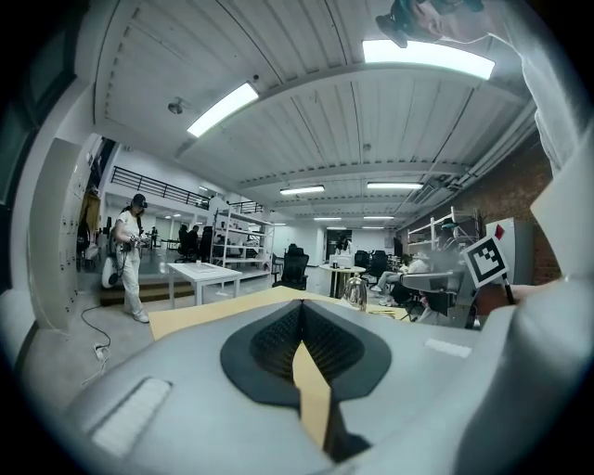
Is it more than 8 feet from the camera to the spot at pixel x=316, y=243? Write 1 for yes and 0 for no. Answer: 1
Distance to the spot at pixel x=214, y=222 exceeds distance to the spot at pixel x=337, y=258 by how much? (in feet) Answer in a sentence. Answer: The offset in depth of the spot at pixel x=214, y=222 relative to the spot at pixel x=337, y=258 is 1.7 feet.
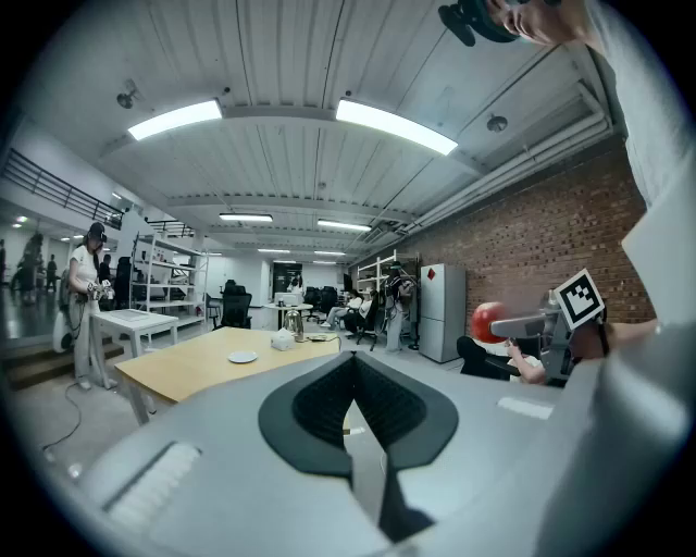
Is it more than 3.8 feet from the camera to the spot at pixel x=282, y=175? Write 1 for yes and 0 for no. Answer: 1
